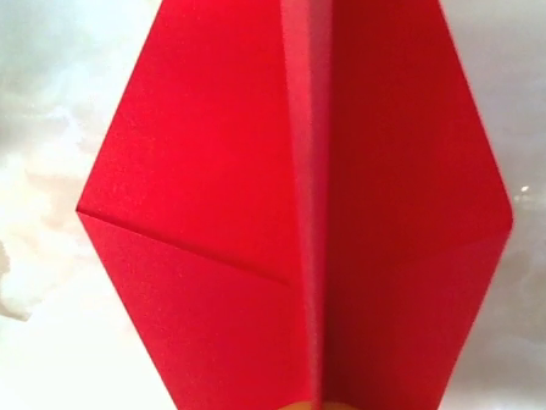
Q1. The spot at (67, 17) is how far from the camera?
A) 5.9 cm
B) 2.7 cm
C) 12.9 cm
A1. C)

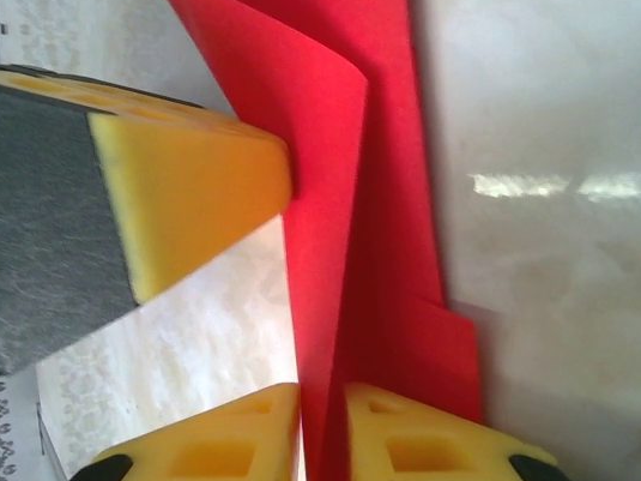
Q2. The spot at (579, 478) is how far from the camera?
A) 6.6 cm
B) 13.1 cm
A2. A)

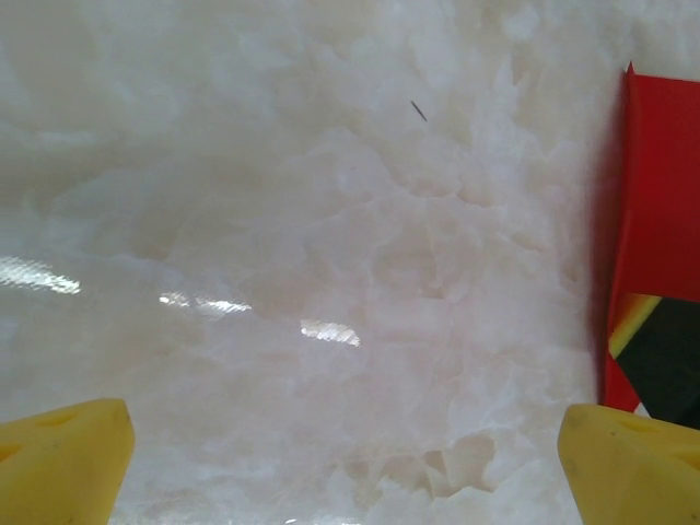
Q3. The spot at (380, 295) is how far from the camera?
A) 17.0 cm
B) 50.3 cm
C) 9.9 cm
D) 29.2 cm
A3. A)

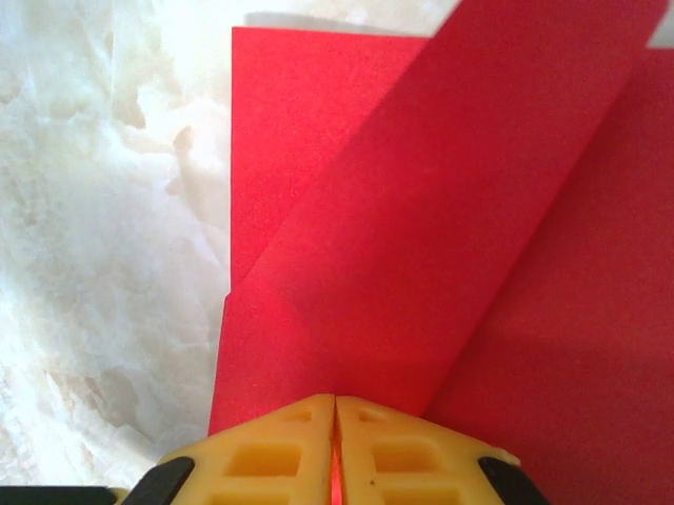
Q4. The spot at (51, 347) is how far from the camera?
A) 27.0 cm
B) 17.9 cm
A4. B)

